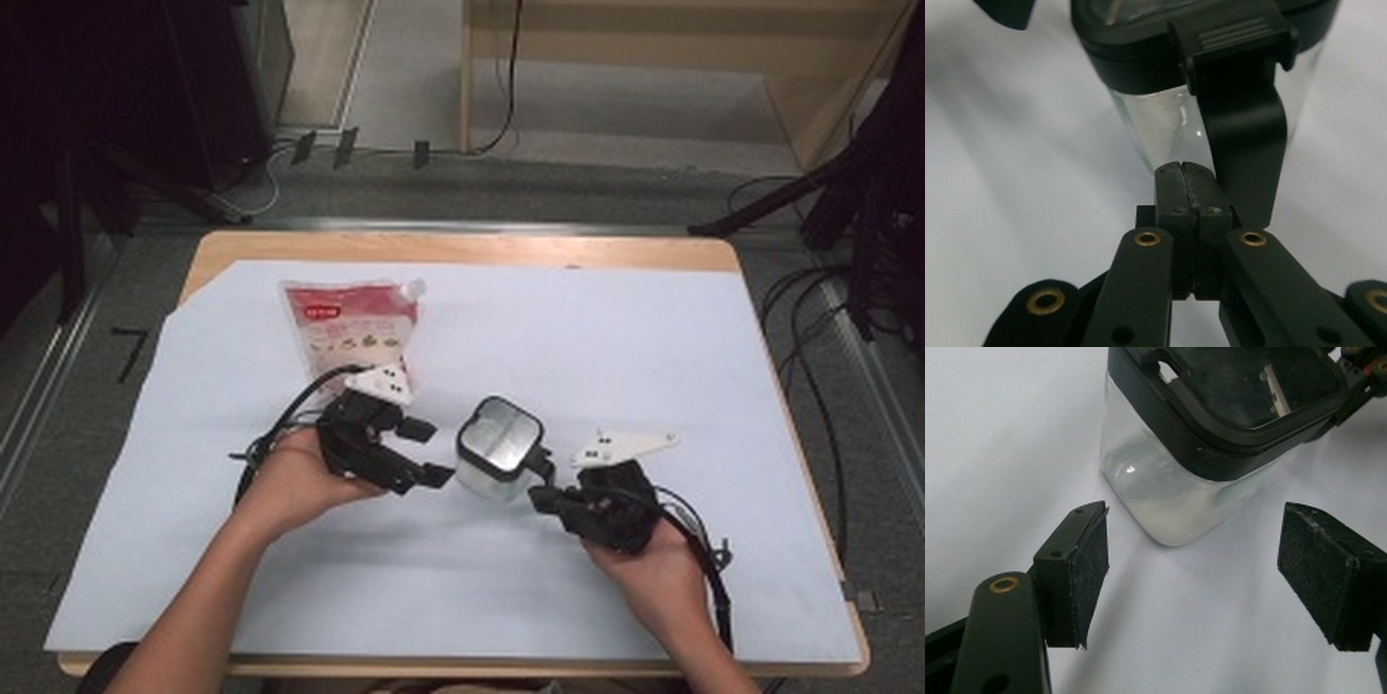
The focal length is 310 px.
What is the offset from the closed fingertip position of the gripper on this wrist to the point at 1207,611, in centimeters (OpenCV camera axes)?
(1.3, 4.4, 4.6)

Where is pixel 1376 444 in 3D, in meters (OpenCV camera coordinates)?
(0.172, -0.059, 0.239)

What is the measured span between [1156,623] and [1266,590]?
64mm

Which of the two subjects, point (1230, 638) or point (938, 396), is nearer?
point (1230, 638)

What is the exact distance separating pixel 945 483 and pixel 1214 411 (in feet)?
0.452

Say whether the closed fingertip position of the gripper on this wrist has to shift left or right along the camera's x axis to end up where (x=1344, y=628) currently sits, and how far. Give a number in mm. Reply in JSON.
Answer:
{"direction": "right", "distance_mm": 32}

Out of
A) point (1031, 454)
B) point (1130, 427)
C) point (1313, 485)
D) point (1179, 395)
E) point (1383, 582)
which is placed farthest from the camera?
point (1313, 485)

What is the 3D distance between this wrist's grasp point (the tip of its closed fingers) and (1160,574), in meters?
0.056

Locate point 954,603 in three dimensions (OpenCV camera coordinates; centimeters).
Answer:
(-8.6, 3.6, 13.6)

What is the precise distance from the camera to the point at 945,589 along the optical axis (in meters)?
0.138

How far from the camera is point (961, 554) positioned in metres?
0.145

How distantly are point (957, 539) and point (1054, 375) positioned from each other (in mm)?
120

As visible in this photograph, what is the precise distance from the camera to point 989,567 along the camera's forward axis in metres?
0.145

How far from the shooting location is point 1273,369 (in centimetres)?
11.4

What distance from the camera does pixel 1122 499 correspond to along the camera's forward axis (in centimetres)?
16.8

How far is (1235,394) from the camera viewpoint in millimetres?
103

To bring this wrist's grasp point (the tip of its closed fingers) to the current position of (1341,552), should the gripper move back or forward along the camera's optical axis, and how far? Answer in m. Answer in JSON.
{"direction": "back", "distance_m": 0.039}

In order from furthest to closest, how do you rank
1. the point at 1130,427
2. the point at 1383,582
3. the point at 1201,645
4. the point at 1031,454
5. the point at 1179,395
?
the point at 1031,454 → the point at 1201,645 → the point at 1130,427 → the point at 1179,395 → the point at 1383,582

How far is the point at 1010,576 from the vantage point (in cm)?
7.3

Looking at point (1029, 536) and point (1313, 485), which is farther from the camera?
point (1313, 485)

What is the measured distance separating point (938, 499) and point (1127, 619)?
108mm

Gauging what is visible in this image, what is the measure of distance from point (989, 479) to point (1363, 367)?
20.5 cm

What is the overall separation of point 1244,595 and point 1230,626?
0.019m

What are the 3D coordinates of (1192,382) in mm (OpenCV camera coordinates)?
(12, -45, 101)

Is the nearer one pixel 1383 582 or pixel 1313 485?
pixel 1383 582

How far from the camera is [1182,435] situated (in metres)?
0.101

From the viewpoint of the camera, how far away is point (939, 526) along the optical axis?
0.486 ft
